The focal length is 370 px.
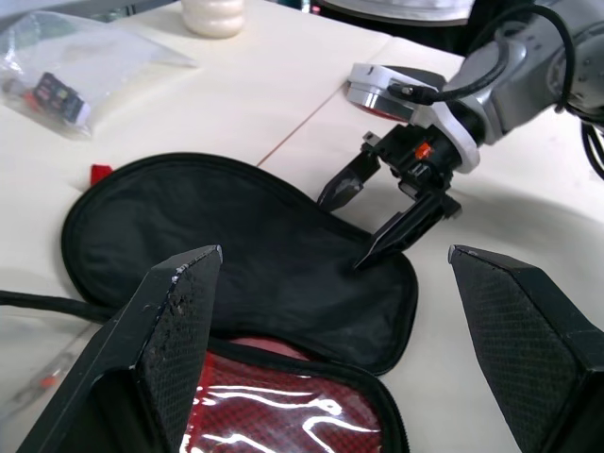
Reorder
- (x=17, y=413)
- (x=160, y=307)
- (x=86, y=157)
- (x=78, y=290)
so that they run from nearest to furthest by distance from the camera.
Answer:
(x=160, y=307)
(x=17, y=413)
(x=78, y=290)
(x=86, y=157)

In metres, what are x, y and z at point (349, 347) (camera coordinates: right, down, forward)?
(0.031, 0.078, 0.244)

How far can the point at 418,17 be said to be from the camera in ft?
2.67

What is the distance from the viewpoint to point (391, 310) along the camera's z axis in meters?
0.27

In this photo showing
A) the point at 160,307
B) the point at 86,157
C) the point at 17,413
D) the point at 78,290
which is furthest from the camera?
the point at 86,157

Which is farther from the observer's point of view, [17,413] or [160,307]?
[17,413]

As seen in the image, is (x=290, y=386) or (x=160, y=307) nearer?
(x=160, y=307)

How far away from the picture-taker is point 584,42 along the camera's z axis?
23.6 centimetres

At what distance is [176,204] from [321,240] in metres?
0.12

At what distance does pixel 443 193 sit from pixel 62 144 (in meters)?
0.35

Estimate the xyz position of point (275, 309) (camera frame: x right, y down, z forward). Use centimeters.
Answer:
(-1.8, 5.5, 25.8)

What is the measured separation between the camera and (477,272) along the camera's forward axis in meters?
0.09

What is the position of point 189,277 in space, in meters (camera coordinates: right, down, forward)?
(-0.024, 0.010, 0.079)

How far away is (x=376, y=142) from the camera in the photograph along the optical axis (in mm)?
307

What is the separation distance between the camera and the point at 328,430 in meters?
0.21

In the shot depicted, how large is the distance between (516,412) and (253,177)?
0.979 feet

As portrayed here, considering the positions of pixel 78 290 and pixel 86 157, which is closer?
pixel 78 290

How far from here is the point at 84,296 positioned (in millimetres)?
246

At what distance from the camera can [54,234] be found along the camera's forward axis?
0.28 metres

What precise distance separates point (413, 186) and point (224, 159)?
0.589 ft

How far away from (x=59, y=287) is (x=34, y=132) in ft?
0.70

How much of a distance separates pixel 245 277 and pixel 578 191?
384mm

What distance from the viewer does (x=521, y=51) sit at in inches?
10.15
